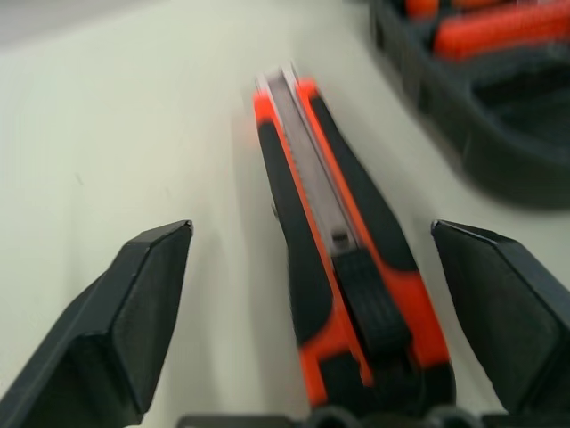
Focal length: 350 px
When point column 474, row 110 and point column 69, row 216 are compared by distance to the camera, the closer is point column 474, row 110.
Of point column 378, row 269 and point column 362, row 397, the lower depth value goes to point column 362, row 397.
The estimated distance from point column 69, row 216 to point column 378, row 269 is 131 mm.
The camera depth at point column 490, row 357 is 74 mm.
